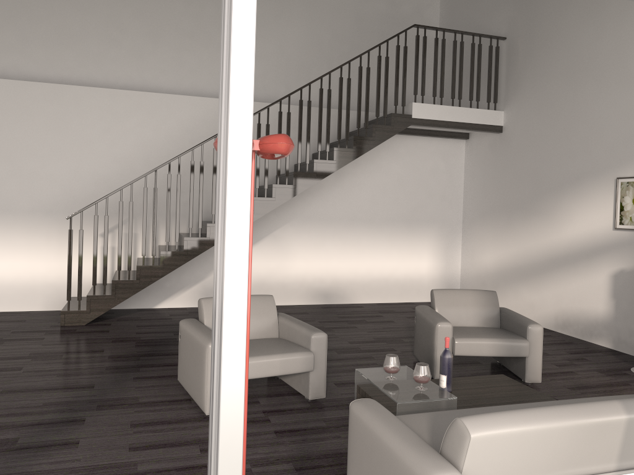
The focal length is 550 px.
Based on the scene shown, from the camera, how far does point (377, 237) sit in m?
8.67

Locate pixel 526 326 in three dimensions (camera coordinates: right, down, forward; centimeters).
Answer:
(181, 96, 474)

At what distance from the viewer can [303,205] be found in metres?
8.28

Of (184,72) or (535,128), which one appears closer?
(535,128)

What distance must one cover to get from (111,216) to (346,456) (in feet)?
17.5

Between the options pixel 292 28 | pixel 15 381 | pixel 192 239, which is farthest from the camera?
pixel 292 28

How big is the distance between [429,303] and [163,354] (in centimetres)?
479

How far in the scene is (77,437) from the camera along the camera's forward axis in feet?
11.2

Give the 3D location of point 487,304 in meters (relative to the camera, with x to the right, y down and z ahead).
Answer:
(1.66, 0.86, 5.34)

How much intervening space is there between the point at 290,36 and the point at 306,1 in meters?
0.68

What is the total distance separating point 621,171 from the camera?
6.09 metres

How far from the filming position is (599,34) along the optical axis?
646 centimetres

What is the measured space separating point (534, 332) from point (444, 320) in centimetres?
77

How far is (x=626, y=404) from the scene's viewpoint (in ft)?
7.39

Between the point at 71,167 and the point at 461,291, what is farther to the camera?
the point at 71,167

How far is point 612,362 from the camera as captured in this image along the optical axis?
558cm

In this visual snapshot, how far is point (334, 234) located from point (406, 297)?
63.4 inches

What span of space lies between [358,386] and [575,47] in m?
5.31

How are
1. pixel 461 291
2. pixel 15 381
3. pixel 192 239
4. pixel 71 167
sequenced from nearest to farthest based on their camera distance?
pixel 15 381
pixel 461 291
pixel 192 239
pixel 71 167

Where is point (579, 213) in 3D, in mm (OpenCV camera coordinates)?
(3190, -39, 6675)

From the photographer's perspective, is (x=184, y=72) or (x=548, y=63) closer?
(x=548, y=63)

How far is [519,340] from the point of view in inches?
184

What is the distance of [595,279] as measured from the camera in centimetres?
640
